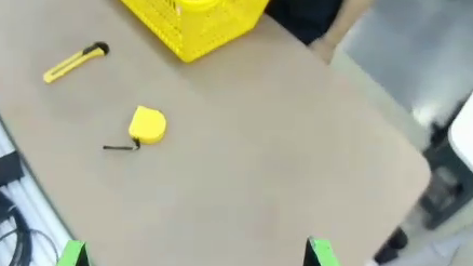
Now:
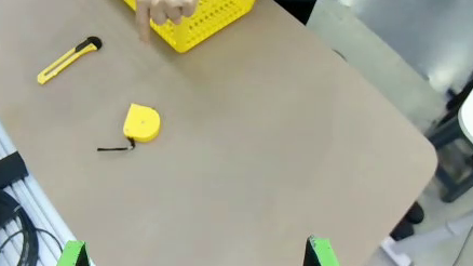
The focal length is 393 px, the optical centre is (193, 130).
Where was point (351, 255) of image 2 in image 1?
[350, 259]
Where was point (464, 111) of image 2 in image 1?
[454, 129]
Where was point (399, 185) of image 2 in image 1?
[393, 195]
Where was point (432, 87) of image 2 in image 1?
[417, 120]
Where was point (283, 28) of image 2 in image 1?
[285, 46]
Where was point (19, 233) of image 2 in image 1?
[13, 233]
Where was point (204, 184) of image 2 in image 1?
[208, 186]
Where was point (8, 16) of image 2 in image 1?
[16, 18]
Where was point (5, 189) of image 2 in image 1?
[0, 188]
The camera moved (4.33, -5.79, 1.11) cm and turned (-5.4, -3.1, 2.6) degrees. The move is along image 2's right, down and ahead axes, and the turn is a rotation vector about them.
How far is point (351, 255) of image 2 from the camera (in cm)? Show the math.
In image 1: (350, 259)
Lens distortion: too large to triangulate
Estimated depth ≈ 57.6 cm
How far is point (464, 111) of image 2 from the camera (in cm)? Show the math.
In image 1: (454, 129)
Lens distortion: too large to triangulate
Estimated depth ≈ 71.4 cm
